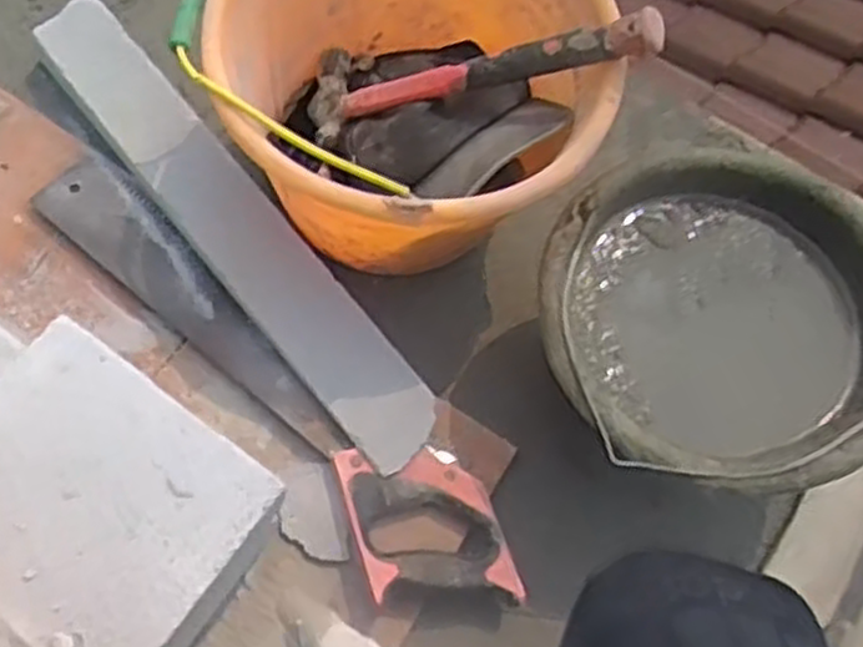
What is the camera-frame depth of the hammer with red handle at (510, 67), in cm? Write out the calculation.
Opposite edges: (309, 113), (663, 18)
Physical size across the view ≈ 29.0 cm
Size in the image = √((663 - 309)² + (113 - 18)²) = 367 px
Focal length ≈ 940 px
Depth = focal length × physical size / size in the image = 940 × 29.0 / 367 = 74.3 cm
